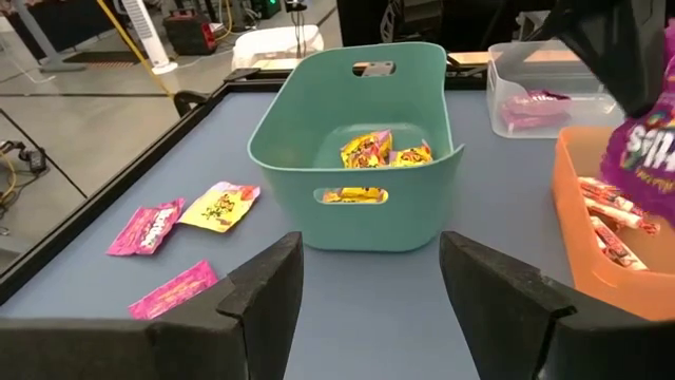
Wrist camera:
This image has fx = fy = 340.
Please compare pixel (34, 260) and pixel (196, 62) and say which is nearer to the camera.
I'd say pixel (34, 260).

Give me the direct distance from pixel (34, 260) to pixel (512, 308).
I get 49.7 centimetres.

Find the depth of pixel (0, 189).
The depth is 221.1 centimetres.

